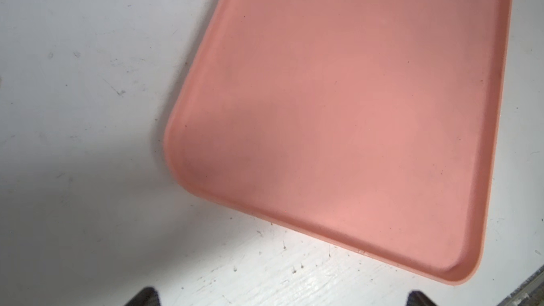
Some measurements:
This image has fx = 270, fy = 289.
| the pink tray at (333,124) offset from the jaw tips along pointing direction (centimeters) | 13.8 |
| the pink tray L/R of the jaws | right |
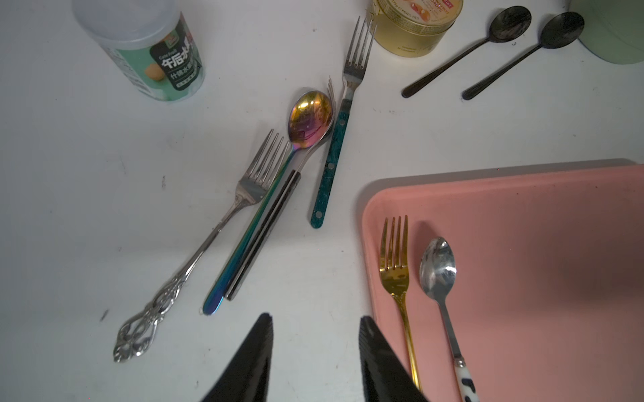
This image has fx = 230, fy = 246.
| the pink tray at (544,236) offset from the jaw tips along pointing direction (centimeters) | 12.9 |
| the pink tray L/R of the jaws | right |
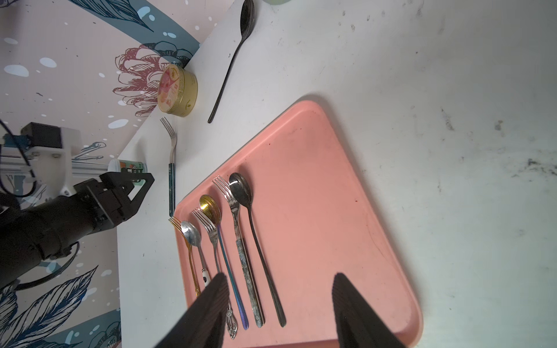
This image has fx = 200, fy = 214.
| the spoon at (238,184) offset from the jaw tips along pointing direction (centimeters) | 20.0 |
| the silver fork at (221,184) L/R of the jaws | left |
